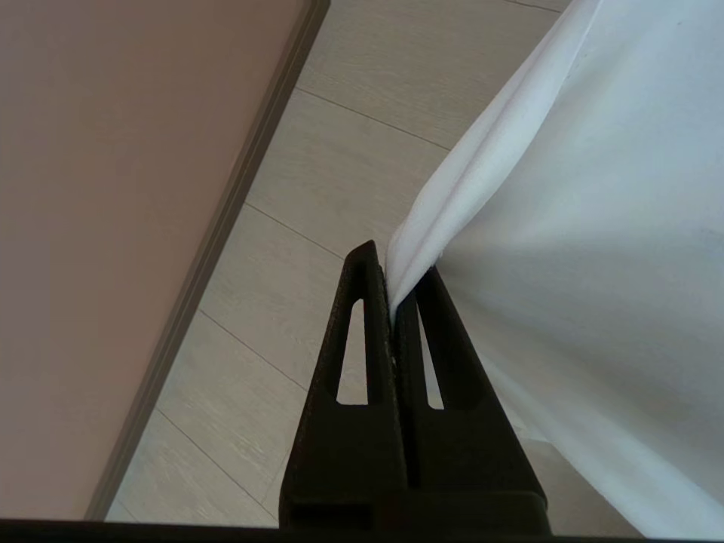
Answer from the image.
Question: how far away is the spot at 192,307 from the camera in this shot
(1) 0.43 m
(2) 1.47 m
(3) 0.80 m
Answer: (3)

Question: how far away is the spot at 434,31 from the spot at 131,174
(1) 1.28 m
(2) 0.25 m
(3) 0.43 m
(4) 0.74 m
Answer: (3)

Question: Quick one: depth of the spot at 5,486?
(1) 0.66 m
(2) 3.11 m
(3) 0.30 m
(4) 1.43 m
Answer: (1)

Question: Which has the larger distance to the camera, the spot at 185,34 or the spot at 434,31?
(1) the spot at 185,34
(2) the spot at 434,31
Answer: (2)

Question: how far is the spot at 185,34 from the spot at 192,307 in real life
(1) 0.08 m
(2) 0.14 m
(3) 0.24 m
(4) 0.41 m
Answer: (4)

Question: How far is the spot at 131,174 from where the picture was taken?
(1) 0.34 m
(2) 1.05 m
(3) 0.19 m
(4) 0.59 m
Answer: (4)

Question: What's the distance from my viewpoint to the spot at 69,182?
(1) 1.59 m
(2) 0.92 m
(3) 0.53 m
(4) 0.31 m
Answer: (3)

